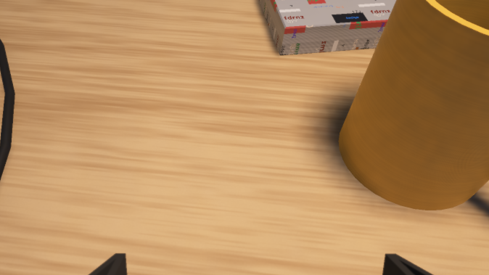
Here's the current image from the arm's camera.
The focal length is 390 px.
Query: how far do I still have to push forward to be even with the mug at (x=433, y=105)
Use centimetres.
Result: about 6.6 cm
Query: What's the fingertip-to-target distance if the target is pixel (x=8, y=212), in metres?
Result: about 0.144 m
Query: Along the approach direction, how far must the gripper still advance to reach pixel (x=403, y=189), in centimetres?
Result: about 9.1 cm
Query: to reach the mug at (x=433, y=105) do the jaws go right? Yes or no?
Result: yes
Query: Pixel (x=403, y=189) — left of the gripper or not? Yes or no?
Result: no
